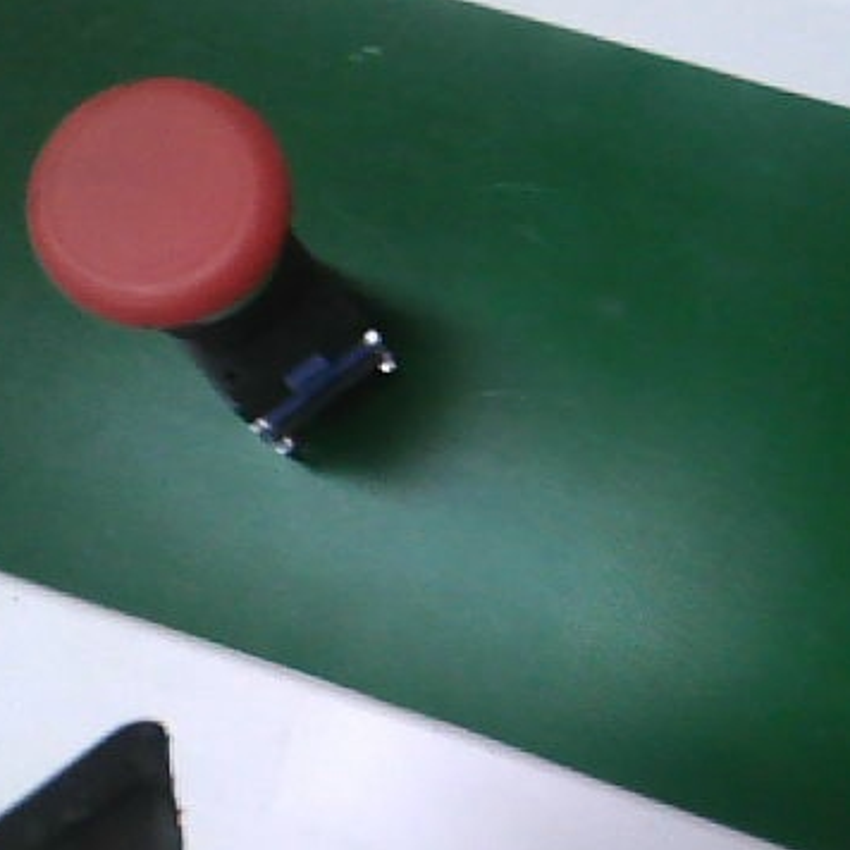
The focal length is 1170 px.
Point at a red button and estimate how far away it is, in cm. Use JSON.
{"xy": [161, 187], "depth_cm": 16.5}
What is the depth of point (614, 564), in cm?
23.2
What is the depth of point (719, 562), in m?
0.232
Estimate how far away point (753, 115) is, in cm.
25.1
